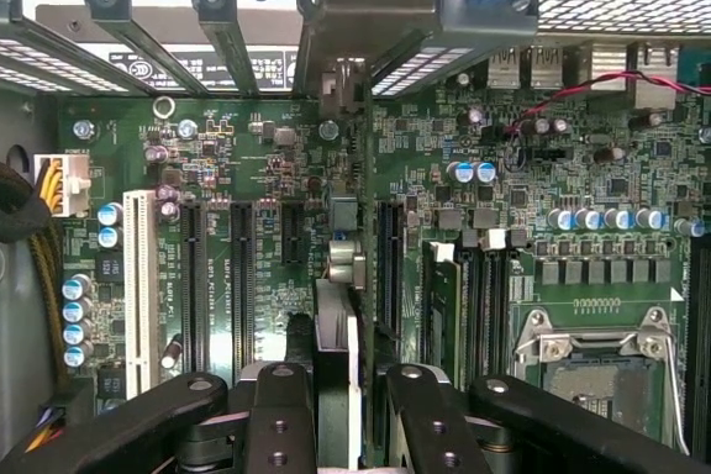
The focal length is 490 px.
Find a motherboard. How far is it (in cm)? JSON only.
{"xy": [589, 227], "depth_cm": 20.5}
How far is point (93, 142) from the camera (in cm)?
19.7
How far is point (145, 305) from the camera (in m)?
0.191
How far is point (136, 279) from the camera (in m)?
0.191
